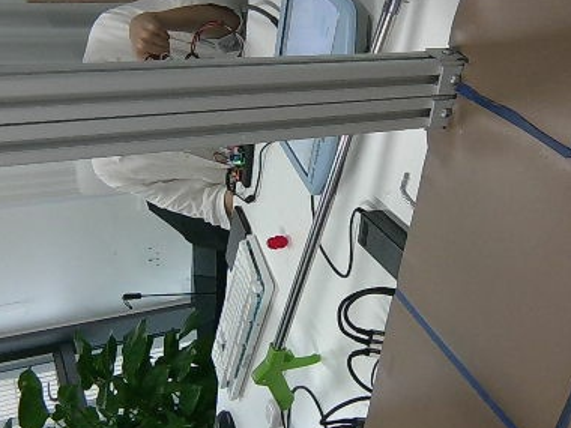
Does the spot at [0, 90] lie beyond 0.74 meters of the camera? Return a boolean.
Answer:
False
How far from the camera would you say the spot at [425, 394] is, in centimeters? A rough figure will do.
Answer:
It's roughly 72 centimeters from the lens.
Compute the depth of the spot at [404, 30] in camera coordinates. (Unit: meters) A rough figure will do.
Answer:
Roughly 0.80 meters.
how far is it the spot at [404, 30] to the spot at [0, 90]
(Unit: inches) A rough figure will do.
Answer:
roughly 19 inches
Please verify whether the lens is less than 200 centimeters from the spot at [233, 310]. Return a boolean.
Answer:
True
